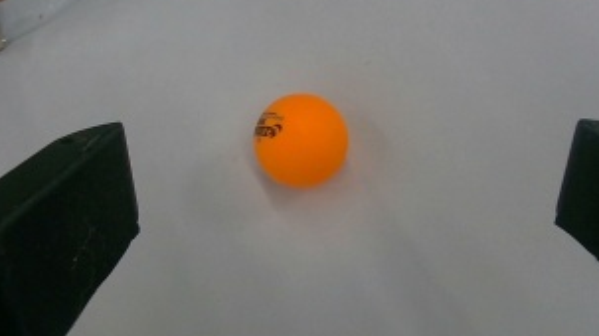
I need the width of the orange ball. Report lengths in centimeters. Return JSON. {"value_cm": 3.8}
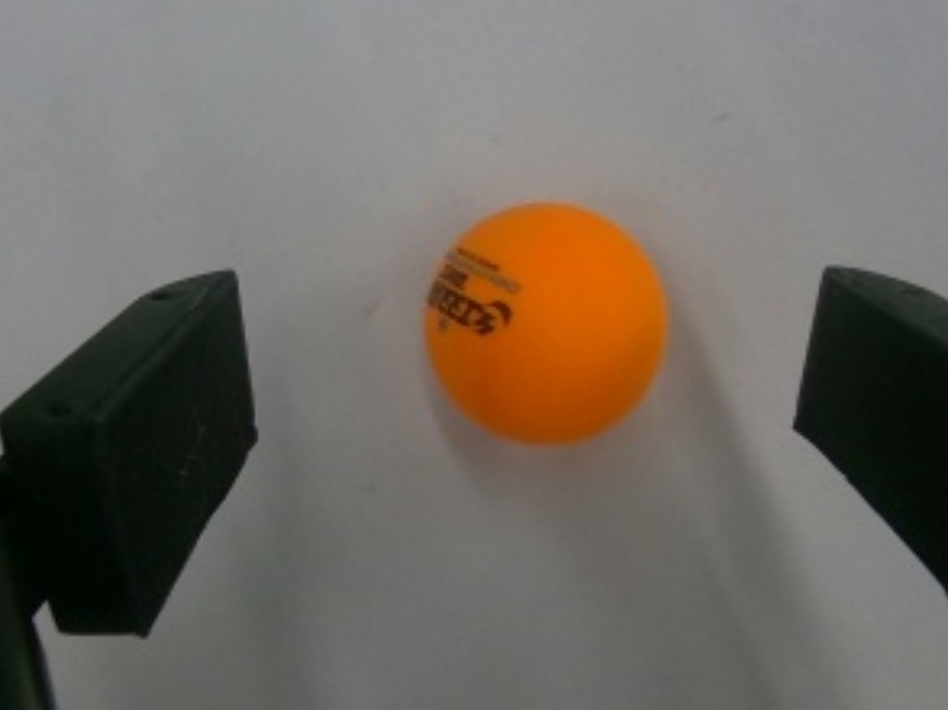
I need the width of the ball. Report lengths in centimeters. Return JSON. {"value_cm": 3.7}
